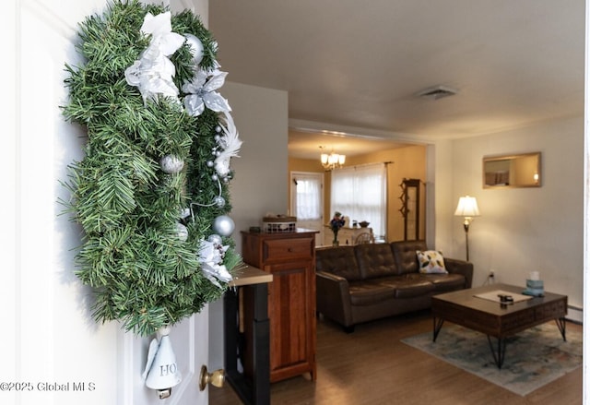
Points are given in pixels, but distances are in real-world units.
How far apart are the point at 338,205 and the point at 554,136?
15.2 ft

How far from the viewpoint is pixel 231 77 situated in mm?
2895

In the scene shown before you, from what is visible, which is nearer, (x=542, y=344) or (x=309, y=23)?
(x=309, y=23)

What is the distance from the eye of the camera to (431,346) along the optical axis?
11.5ft

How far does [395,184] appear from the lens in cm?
669

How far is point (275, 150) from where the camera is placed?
3.21 metres

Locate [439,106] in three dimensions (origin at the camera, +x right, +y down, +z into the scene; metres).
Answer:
(1.61, -1.07, 3.72)

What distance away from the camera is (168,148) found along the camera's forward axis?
0.47m

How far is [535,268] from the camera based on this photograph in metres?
4.61

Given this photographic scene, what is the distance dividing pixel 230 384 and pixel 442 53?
10.1 ft

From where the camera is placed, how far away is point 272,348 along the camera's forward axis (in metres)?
2.70

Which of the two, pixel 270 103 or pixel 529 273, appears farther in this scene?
pixel 529 273

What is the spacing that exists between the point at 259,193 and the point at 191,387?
2.29 meters

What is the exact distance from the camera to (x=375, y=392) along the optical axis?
2668mm

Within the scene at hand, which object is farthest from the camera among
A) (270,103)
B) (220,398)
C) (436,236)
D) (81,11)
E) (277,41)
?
(436,236)

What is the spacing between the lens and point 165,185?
49 cm

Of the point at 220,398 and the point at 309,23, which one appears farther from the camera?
the point at 220,398

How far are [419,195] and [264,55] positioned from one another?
4.28m

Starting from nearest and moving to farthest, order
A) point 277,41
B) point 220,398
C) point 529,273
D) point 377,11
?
point 377,11 → point 277,41 → point 220,398 → point 529,273

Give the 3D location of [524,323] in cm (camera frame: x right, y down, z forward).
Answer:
(218, 115, 319)

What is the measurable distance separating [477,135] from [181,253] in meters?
5.78

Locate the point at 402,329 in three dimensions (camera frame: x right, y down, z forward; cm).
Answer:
(129, 153, 403)

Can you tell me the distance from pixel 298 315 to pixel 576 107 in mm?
3835
